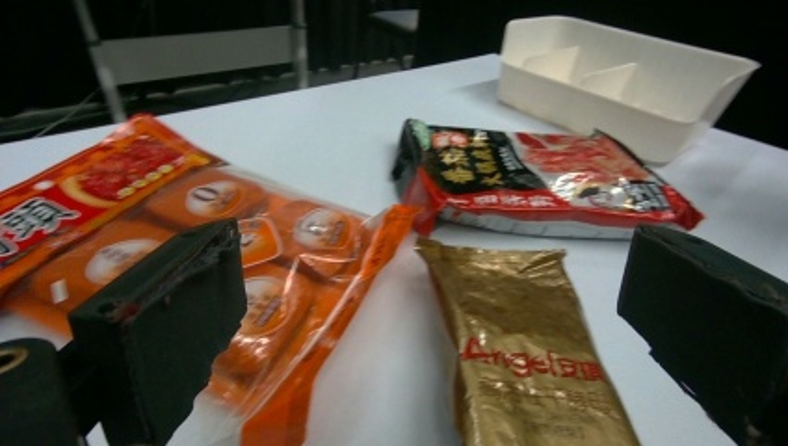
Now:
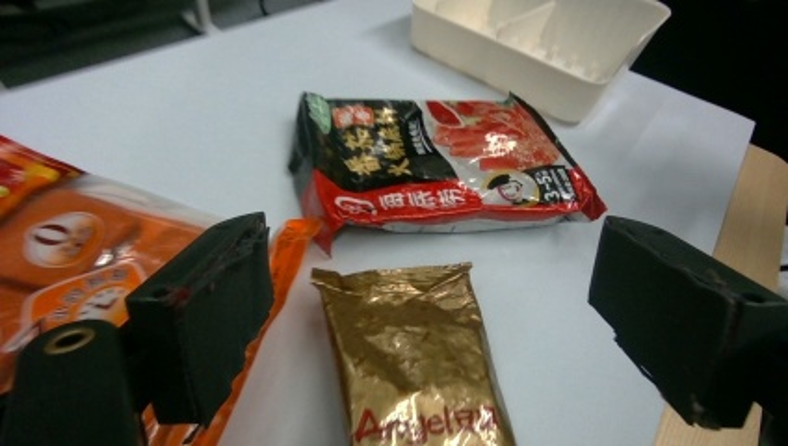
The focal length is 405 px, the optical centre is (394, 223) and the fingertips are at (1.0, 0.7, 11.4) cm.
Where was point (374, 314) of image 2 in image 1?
[474, 279]
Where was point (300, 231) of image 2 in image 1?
[404, 211]
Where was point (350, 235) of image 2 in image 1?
[445, 229]
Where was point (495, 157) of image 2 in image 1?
[583, 173]
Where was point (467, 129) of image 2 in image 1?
[555, 152]
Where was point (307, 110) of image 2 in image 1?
[411, 131]
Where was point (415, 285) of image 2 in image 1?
[510, 266]
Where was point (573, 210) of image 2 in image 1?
[667, 219]
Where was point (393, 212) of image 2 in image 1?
[488, 205]
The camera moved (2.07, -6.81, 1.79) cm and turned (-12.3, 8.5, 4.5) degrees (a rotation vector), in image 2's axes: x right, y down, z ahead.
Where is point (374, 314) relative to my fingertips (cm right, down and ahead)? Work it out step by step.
Match in image 1: (474, 279)
Lens distortion: small
With the camera's turn undone = (474, 279) rotated by (12.3, -8.5, -4.5) degrees = (413, 187)
Parallax in y = 187 - 314 = -127 px
Pixels from centre = 187 - 223 = -36 px
Depth = (focal length * move down - pixels from centre * move ahead) / parallax = (405 * (-6.81) - (-36) * 1.79) / (-127) = (-2758.05 - (-64.44)) / (-127) = -2693.61 / (-127) = 21.2 cm
Right of the camera = (x - centre x) * depth / focal length = (374 - 394) * 21.2 / 405 = -1.0 cm
Down from the camera = (y - centre y) * depth / focal length = (314 - 223) * 21.2 / 405 = 4.8 cm
From the fingertips = (right, down, depth) - fingertips = (-1.0, 4.8, 21.2) - (1.0, 0.7, 11.4) = (-2.0, 4.1, 9.8) cm
Between the fingers? no
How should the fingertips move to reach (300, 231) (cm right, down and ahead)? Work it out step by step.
Match in image 1: (404, 211)
Lens distortion: small
With the camera's turn undone = (404, 211) rotated by (12.3, -8.5, -4.5) degrees = (338, 123)
Parallax in y = 123 - 231 = -108 px
Pixels from centre = 123 - 223 = -100 px
Depth = (focal length * move down - pixels from centre * move ahead) / parallax = (405 * (-6.81) - (-100) * 1.79) / (-108) = (-2758.05 - (-179)) / (-108) = -2579.05 / (-108) = 23.9 cm
Right of the camera = (x - centre x) * depth / focal length = (300 - 394) * 23.9 / 405 = -5.5 cm
Down from the camera = (y - centre y) * depth / focal length = (231 - 223) * 23.9 / 405 = 0.5 cm
From the fingertips = (right, down, depth) - fingertips = (-5.5, 0.5, 23.9) - (1.0, 0.7, 11.4) = (-6.5, -0.2, 12.5) cm
Between the fingers? no
